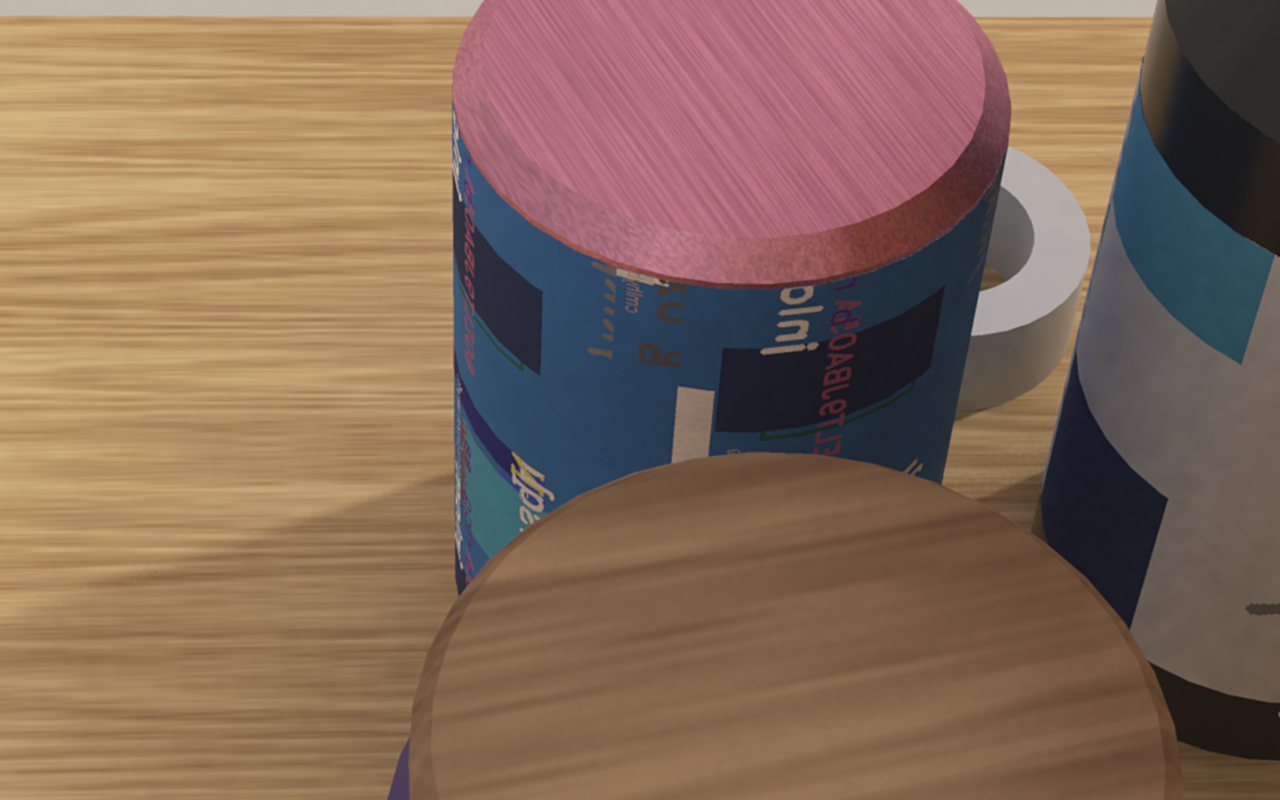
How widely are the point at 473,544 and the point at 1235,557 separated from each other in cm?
11.1

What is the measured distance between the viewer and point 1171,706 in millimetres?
416

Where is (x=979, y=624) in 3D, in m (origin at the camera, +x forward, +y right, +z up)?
(0.257, 0.032, -0.021)

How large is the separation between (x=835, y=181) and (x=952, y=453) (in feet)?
0.414

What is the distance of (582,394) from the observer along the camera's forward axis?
35.7 centimetres

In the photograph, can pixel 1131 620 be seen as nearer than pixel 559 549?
No

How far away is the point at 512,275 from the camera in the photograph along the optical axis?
352 millimetres

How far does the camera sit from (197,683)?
0.420 metres

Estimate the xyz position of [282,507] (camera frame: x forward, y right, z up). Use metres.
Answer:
(0.445, -0.059, -0.018)

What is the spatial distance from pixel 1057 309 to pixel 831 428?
11.1 cm

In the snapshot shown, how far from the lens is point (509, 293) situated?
13.96 inches

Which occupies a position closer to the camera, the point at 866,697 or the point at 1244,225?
the point at 866,697

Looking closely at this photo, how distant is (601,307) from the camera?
343mm

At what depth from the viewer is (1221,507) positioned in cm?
38.3

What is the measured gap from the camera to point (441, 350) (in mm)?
470

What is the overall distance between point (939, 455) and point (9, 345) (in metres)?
0.170
